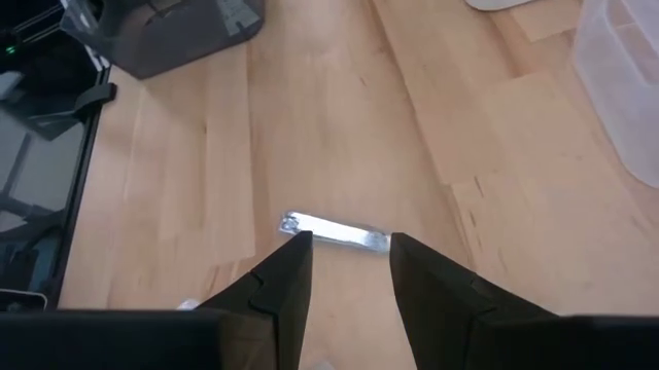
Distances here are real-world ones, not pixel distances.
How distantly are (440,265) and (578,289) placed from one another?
0.144 metres

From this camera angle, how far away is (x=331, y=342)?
202 mm

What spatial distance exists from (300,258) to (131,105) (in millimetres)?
382

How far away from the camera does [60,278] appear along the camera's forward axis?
30.0cm

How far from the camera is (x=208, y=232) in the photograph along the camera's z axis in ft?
0.877

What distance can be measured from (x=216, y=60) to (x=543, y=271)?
34.9cm

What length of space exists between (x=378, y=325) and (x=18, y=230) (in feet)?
1.250

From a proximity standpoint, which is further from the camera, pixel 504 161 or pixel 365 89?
pixel 365 89

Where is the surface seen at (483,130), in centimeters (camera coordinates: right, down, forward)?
(10.6, -3.9, 22.7)

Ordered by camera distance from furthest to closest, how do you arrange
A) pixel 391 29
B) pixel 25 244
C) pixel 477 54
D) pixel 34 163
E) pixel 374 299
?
1. pixel 34 163
2. pixel 25 244
3. pixel 391 29
4. pixel 477 54
5. pixel 374 299

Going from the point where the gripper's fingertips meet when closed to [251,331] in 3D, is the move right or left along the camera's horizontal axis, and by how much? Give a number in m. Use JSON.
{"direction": "left", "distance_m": 0.021}

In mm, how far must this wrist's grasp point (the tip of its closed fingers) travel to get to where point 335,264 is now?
117

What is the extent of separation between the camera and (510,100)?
0.754 ft

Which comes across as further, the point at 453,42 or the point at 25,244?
the point at 25,244

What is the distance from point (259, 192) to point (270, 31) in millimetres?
188

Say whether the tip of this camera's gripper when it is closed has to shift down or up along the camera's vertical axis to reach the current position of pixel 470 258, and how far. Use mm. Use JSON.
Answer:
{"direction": "down", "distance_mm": 24}

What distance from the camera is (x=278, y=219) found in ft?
0.823

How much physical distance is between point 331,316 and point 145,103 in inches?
12.35

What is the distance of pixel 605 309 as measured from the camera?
0.544ft

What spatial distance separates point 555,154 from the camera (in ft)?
0.672

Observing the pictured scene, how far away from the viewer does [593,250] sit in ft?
0.584

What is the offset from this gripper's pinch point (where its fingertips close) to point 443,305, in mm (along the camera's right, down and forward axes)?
(13, 6, -40)

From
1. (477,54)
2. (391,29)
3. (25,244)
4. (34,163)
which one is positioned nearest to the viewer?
(477,54)

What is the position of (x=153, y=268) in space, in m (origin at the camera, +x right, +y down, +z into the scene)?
(-0.140, 0.066, 0.270)

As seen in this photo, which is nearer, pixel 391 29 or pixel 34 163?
pixel 391 29

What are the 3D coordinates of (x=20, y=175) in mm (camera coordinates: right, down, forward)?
(-362, -14, 393)

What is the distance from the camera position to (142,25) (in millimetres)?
331
